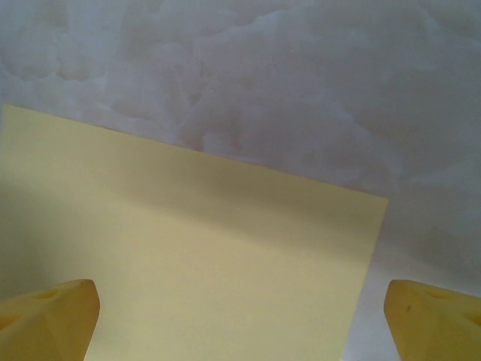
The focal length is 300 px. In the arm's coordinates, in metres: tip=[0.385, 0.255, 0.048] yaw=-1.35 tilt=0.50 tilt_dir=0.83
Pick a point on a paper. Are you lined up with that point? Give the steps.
Paper: pixel (218, 259)
Where the gripper would land: (265, 262)
Gap right in the picture ≈ -0.022 m
Gap up in the picture ≈ 0.000 m
Picture right, in the arm's axes = (cos(yaw), sin(yaw)) = (cos(-1.35), sin(-1.35)) = (0.219, -0.976)
Picture up, in the arm's axes = (-sin(yaw), cos(yaw)) = (0.976, 0.219)
Move = gap right × picture right + gap up × picture up = -0.022 × (0.219, -0.976) + 0.000 × (0.976, 0.219) = (-0.005, 0.021) m
Target = tip + move = (0.385, 0.255) + (-0.005, 0.021) = (0.380, 0.276) m
Distance to move = √((-0.005)² + 0.021²) = 0.022 m
Lined up (within 0.02 m)? 0.022 ≥ 0.02, so no
